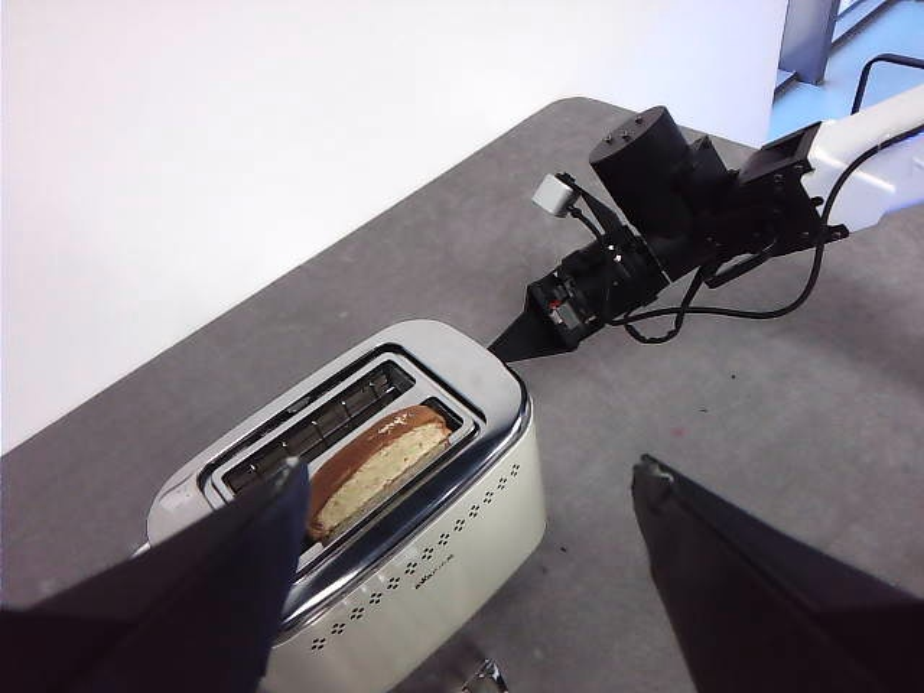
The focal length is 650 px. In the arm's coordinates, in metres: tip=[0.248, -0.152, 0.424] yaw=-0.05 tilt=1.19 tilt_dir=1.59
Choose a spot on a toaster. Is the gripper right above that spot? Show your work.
Toaster: at (380, 592)
Going straight down, the gripper lands: below the image
Error right in the image ≈ -0.101 m
Error up in the image ≈ 0.111 m
Image right, in the arm's axes = (cos(yaw), sin(yaw)) = (cos(-0.05), sin(-0.05)) = (0.999, -0.050)
Image up, in the arm's axes = (-sin(yaw), cos(yaw)) = (0.050, 0.999)
Move = error right · image right + error up · image up = -0.101 · (0.999, -0.050) + 0.111 · (0.050, 0.999) = (-0.095, 0.116) m
Target = tip + move = (0.248, -0.152) + (-0.095, 0.116) = (0.153, -0.036) m
Length of the move = √((-0.095)² + 0.116²) = 0.150 m
Lined up (within 0.02 m)? 0.150 ≥ 0.02, so no
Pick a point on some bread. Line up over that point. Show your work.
Bread: at (402, 441)
Going straight down, the gripper lands: below the image
Error right in the image ≈ -0.079 m
Error up in the image ≈ 0.179 m
Image right, in the arm's axes = (cos(yaw), sin(yaw)) = (cos(-0.05), sin(-0.05)) = (0.999, -0.050)
Image up, in the arm's axes = (-sin(yaw), cos(yaw)) = (0.050, 0.999)
Move = error right · image right + error up · image up = -0.079 · (0.999, -0.050) + 0.179 · (0.050, 0.999) = (-0.070, 0.183) m
Target = tip + move = (0.248, -0.152) + (-0.070, 0.183) = (0.178, 0.031) m
Length of the move = √((-0.070)² + 0.183²) = 0.196 m
Lined up to begin with (within 0.02 m)? 0.196 ≥ 0.02, so no
